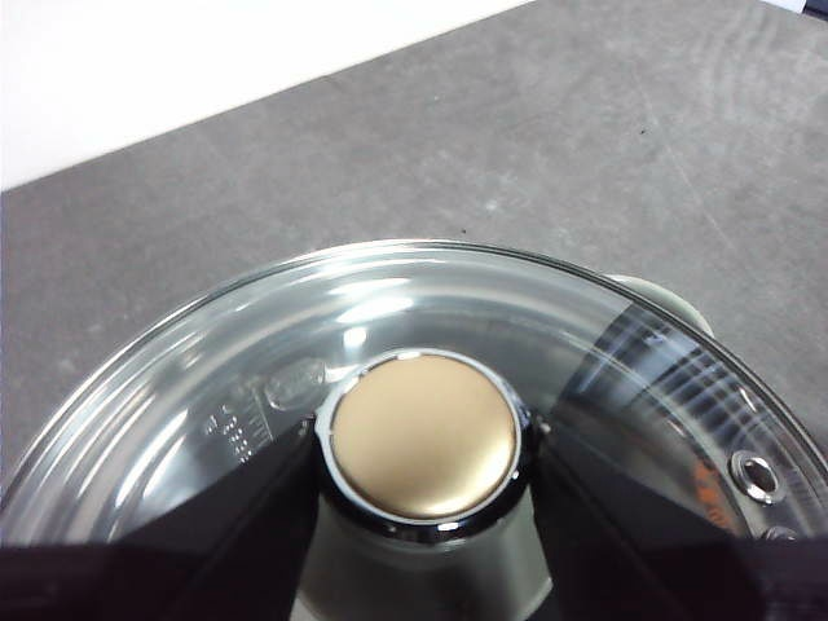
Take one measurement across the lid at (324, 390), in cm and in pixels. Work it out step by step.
Physical span ~ 19.2 cm
Edges: (74, 393), (764, 387)
Apparent span = sqrt((764 - 74)**2 + (393 - 387)**2) = 690 px
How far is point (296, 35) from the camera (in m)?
0.604
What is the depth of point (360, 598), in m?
0.118
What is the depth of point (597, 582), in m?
0.089
